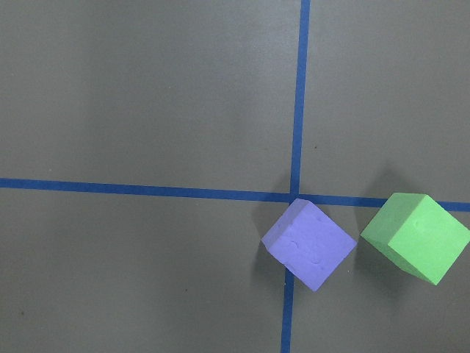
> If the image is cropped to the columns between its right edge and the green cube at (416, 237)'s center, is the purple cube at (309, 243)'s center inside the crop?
No
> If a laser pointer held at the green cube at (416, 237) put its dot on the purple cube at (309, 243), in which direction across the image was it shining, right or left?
Left
